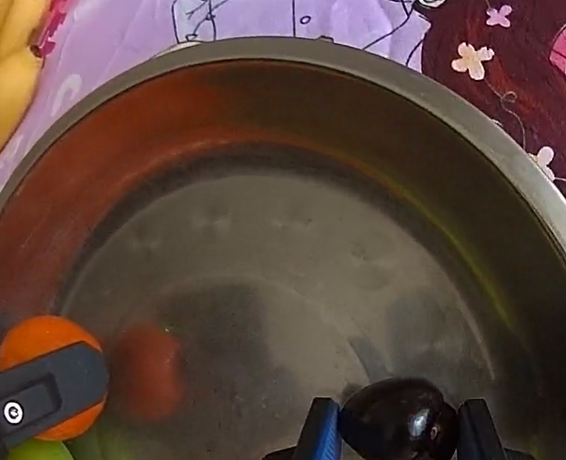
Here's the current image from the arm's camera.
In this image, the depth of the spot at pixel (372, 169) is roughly 14 centimetres.
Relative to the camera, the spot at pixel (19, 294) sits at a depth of 17 centimetres.
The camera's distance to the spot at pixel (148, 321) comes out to 16 centimetres.
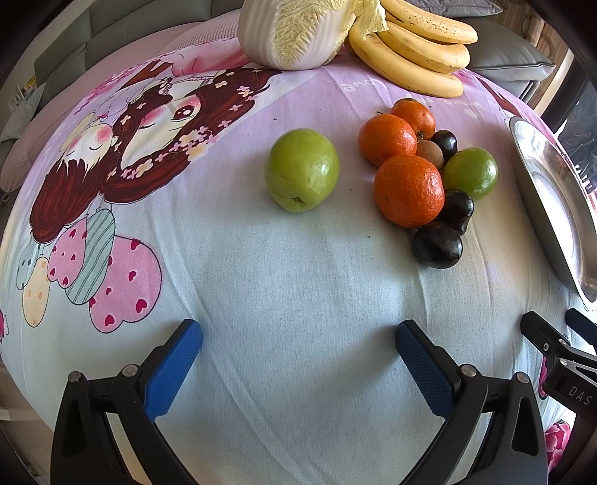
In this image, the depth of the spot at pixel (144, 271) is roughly 13 centimetres.
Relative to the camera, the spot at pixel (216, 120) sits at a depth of 18 centimetres.
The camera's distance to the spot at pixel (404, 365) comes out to 11 centimetres.
